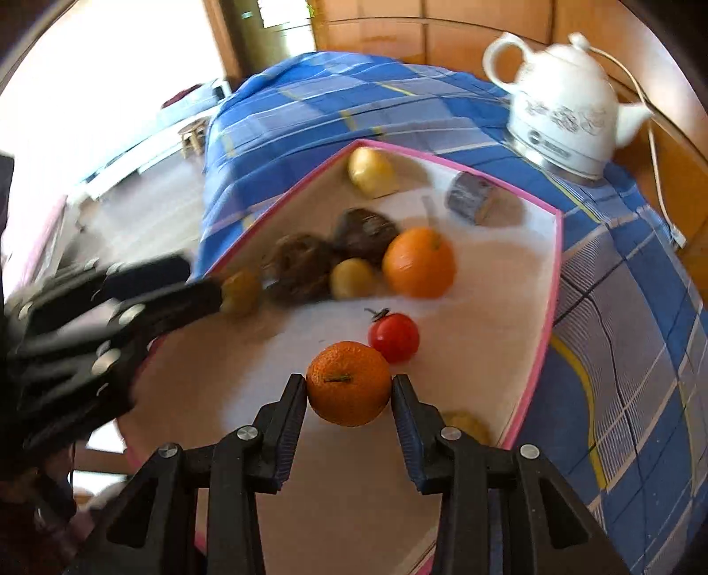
Question: Is it more than 0.08 meters from the camera to the spot at (x=365, y=331)? Format: JSON
Answer: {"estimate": true}

Question: Guess how far the mandarin at (x=348, y=383) is from the lens. (Unit: meters) Format: JSON
Answer: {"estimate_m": 0.107}

Question: Now find how far the mandarin at (x=348, y=383) is from the spot at (x=329, y=469). (Unit: meters) Format: JSON
Answer: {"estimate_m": 0.056}

